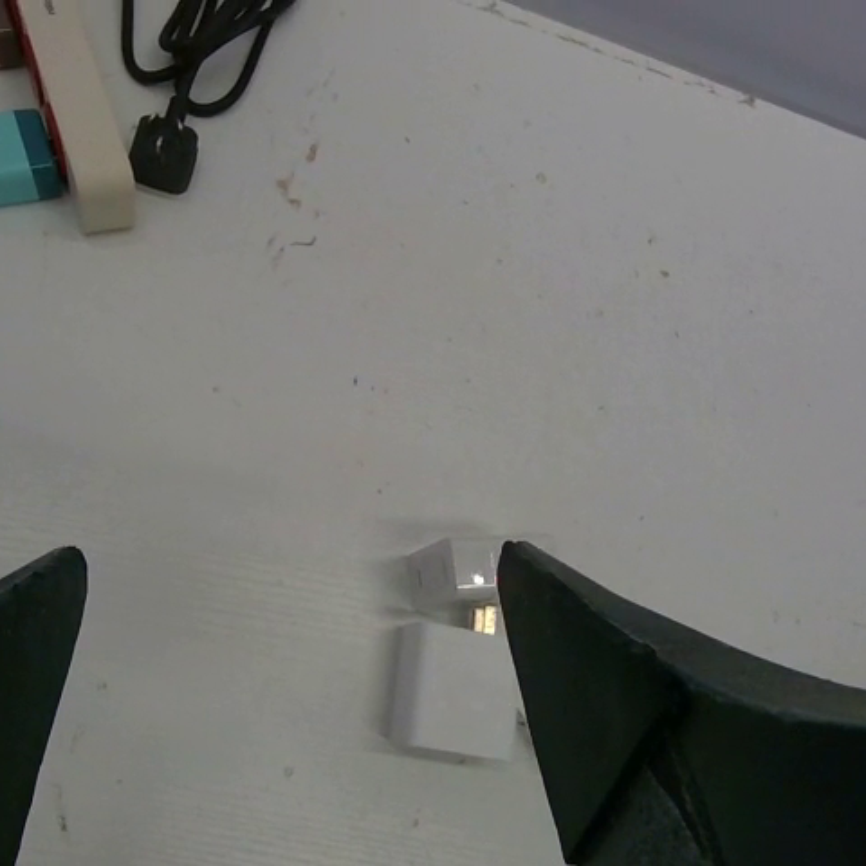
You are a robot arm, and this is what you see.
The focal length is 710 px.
- If the white charger block at (455, 686) were shoved sideways into the black moulded plug at (163, 154), which side of the white charger block at (455, 686) would take the hit, right or left, as the camera sees it?
[1] right
[2] left
- 2
- Once the picture is given a quarter turn to the left, is the black moulded plug at (163, 154) positioned higher or lower than the white charger block at (455, 686)?
[1] lower
[2] higher
- 1
- If the picture loses rows of pixels from its bottom, does the black moulded plug at (163, 154) outlast the white charger block at (455, 686)?
[1] no
[2] yes
- 2
